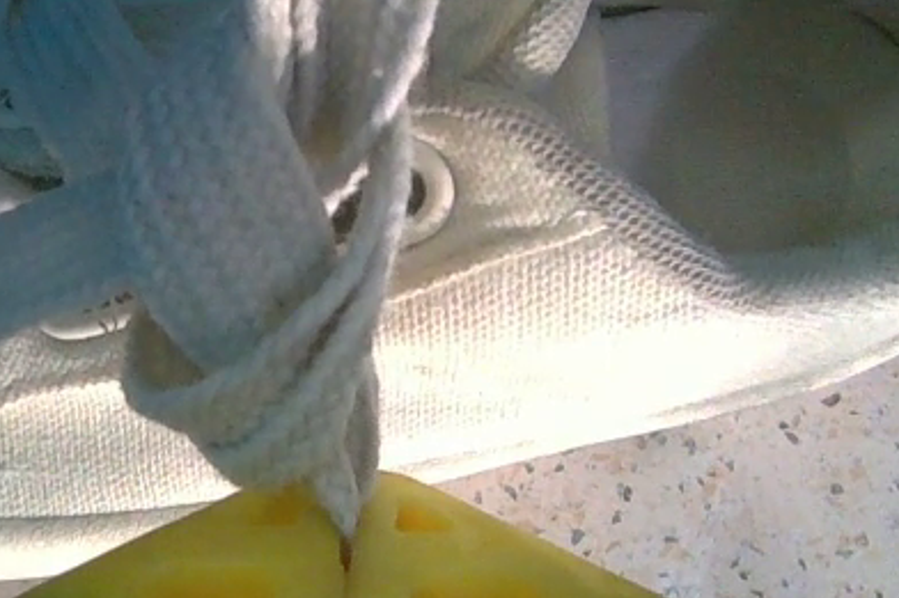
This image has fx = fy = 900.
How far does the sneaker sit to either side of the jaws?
35 mm to the right

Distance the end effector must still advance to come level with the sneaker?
approx. 14 mm

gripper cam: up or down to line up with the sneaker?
up

